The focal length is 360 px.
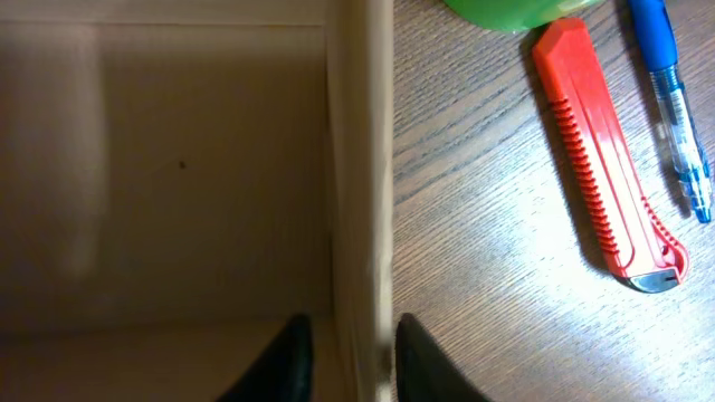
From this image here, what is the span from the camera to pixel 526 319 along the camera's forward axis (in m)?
0.198

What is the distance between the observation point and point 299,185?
0.166 meters

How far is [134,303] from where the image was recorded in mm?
169

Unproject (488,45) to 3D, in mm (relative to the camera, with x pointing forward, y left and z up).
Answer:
(164, -59, 71)

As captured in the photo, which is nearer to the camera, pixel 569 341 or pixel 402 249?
pixel 402 249

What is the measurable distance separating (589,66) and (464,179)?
0.075 metres

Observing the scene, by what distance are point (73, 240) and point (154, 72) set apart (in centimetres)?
8.3

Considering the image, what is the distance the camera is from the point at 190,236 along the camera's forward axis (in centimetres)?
16.5

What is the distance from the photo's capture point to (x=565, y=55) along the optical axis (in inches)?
6.33

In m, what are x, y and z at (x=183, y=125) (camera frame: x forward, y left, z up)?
(0.155, 0.075, 0.033)

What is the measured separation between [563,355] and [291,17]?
0.227 m

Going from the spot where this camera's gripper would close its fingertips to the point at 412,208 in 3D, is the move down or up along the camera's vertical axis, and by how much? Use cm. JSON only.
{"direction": "up", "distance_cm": 3.1}

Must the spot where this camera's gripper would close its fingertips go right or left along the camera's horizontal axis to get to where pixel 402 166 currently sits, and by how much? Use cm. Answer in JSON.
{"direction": "right", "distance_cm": 2.1}

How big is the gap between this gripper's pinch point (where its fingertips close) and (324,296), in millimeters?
85

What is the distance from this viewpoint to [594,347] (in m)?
0.208

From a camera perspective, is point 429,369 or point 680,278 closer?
point 429,369

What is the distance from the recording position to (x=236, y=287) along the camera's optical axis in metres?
0.173

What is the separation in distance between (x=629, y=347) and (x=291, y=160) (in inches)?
8.73

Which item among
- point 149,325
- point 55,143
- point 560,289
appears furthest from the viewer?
point 560,289

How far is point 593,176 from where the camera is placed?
172 millimetres

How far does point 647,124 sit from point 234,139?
0.203m

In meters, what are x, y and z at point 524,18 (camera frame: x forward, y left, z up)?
(0.149, -0.069, 0.076)

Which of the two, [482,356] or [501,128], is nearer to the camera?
[501,128]

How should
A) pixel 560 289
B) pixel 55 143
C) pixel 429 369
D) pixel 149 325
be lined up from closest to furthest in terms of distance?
pixel 429 369
pixel 55 143
pixel 149 325
pixel 560 289

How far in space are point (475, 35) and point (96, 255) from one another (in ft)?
0.647

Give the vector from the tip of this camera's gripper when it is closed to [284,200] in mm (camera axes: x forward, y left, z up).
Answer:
(71, 33, 34)

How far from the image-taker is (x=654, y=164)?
0.187m
